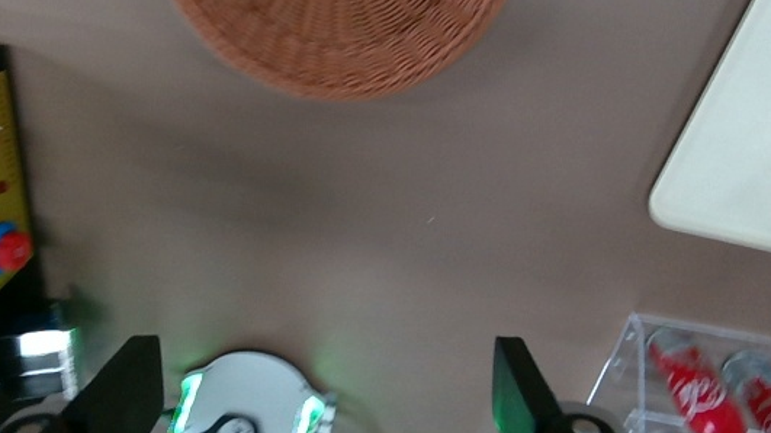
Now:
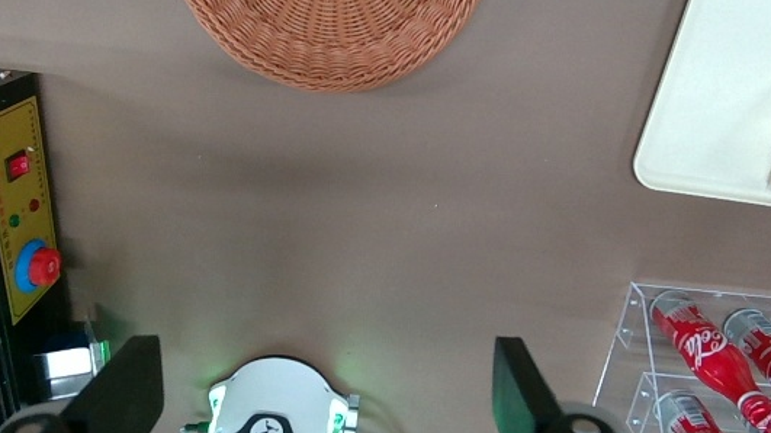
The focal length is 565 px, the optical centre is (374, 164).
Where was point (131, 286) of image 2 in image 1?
[107, 270]
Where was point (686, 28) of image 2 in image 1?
[729, 57]
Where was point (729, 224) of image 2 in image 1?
[745, 267]
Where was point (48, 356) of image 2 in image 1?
[15, 338]
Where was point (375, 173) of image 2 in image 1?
[368, 181]
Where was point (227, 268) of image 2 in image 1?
[206, 261]
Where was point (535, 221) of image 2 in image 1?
[535, 245]
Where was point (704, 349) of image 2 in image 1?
[700, 400]
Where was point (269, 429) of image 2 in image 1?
[238, 431]
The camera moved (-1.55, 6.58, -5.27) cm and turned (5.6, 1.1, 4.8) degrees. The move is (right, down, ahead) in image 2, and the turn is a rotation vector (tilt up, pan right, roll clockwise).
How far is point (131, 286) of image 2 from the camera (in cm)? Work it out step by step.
Same point in image 1: (107, 270)
Lens distortion: small
With the camera's turn undone = (107, 270) rotated by (-5.6, -1.1, -4.8) degrees = (99, 353)
Shift in y = 353 − 286 = 67 px
Pixels from centre = 353 − 164 = 189 px
Depth = (focal length × move down − pixels from centre × move ahead) ÷ shift = (565 × 6.58 − 189 × (-5.27)) ÷ 67 = (3717.7 − (-996.03)) ÷ 67 = 4713.73 ÷ 67 = 70.4 cm
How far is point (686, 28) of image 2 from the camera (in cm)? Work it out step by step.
Same point in image 1: (729, 57)
Lens distortion: small
With the camera's turn undone = (729, 57) rotated by (-5.6, -1.1, -4.8) degrees = (701, 86)
Shift in y = 86 − 28 = 58 px
Pixels from centre = 86 − 164 = -78 px
Depth = (focal length × move down − pixels from centre × move ahead) ÷ shift = (565 × 6.58 − (-78) × (-5.27)) ÷ 58 = (3717.7 − 411.06) ÷ 58 = 3306.64 ÷ 58 = 57.0 cm
